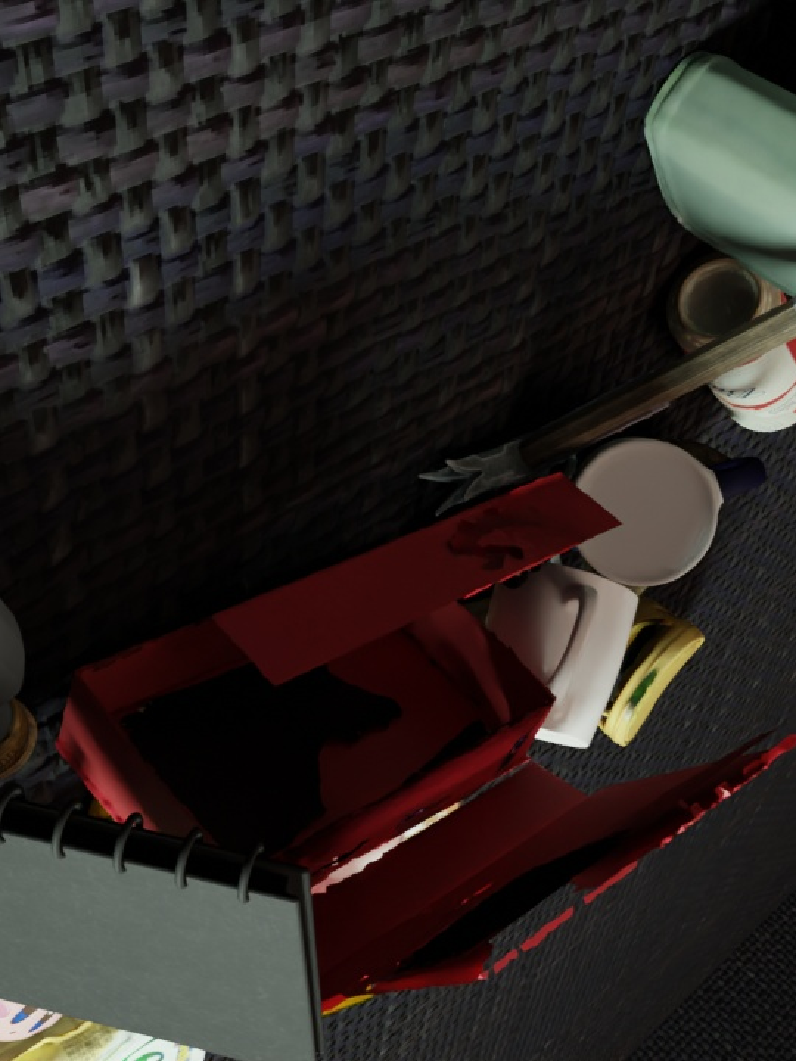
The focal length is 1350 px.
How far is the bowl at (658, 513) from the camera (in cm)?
86.8
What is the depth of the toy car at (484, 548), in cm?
72.9
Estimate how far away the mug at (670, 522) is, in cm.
75.7
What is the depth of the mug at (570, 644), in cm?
74.3
